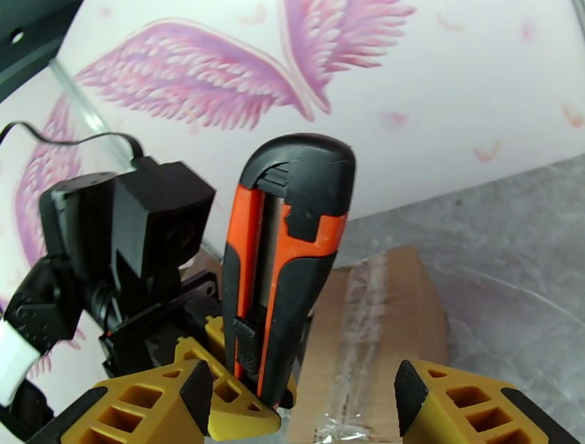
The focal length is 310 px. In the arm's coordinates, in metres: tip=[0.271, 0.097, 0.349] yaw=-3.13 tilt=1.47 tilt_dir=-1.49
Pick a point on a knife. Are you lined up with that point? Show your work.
Knife: at (286, 278)
Spot straight below the gripper: below the image
Error right in the image ≈ 0.004 m
Error up in the image ≈ 0.027 m
Image right, in the arm's axes = (cos(yaw), sin(yaw)) = (cos(-3.13), sin(-3.13)) = (-1.000, -0.012)
Image up, in the arm's axes = (-sin(yaw), cos(yaw)) = (0.012, -1.000)
Move = error right × image right + error up × image up = 0.004 × (-1.000, -0.012) + 0.027 × (0.012, -1.000) = (-0.004, -0.027) m
Goal = tip + move = (0.271, 0.097) + (-0.004, -0.027) = (0.267, 0.070) m
Distance to move = √((-0.004)² + (-0.027)²) = 0.027 m
Lined up (within 0.02 m)? 0.027 ≥ 0.02, so no
